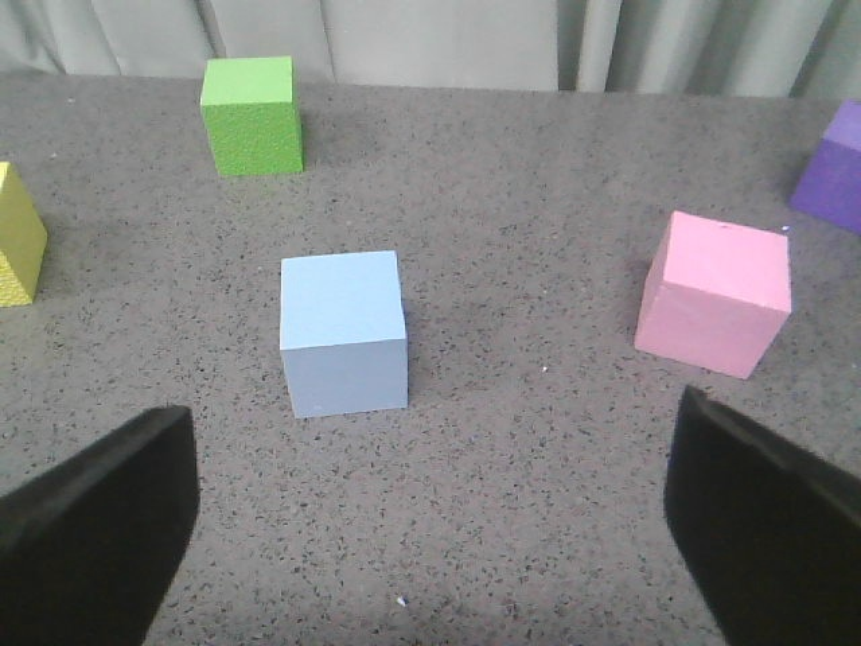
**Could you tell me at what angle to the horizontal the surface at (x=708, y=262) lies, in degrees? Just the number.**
0

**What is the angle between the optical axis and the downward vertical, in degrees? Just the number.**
40

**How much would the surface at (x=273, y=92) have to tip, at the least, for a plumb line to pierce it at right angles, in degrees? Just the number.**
2

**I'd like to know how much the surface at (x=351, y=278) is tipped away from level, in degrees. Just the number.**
1

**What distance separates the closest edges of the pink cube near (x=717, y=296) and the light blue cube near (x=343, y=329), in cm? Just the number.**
13.4

